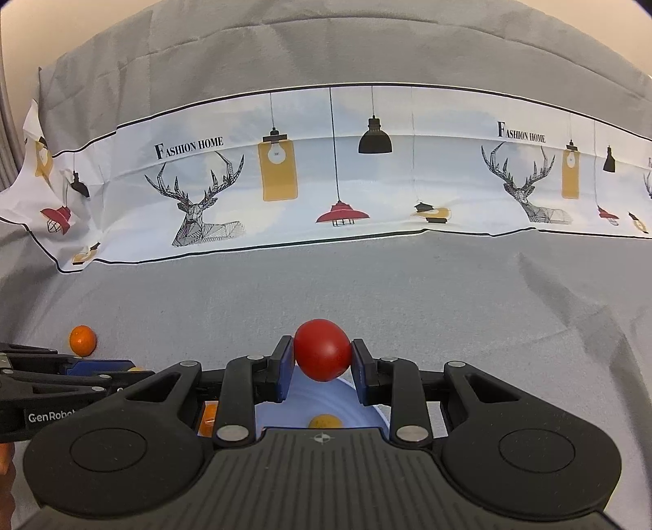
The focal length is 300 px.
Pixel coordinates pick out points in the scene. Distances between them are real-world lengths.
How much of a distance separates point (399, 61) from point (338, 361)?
49.8 centimetres

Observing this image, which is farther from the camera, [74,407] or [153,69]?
[153,69]

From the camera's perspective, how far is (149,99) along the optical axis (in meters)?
0.419

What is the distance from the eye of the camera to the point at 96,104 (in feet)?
1.337

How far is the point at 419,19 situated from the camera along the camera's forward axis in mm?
373

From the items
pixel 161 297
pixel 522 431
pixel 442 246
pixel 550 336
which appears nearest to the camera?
pixel 522 431

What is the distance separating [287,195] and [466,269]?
32.0 centimetres

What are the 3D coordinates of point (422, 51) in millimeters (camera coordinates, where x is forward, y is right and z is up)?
(402, 172, 378)

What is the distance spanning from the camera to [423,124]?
0.467 meters

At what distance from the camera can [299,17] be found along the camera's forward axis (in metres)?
0.376

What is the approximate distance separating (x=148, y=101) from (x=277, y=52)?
0.798 feet

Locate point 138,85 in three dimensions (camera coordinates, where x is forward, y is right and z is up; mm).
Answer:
(403, -334, 342)

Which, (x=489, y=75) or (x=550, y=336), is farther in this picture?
(x=489, y=75)

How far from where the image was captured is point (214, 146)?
486 mm

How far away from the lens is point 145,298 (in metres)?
0.371

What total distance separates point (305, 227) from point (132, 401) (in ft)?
1.369

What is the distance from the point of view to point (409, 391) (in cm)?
7.8

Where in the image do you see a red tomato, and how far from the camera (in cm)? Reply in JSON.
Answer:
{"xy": [322, 350], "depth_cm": 13.6}
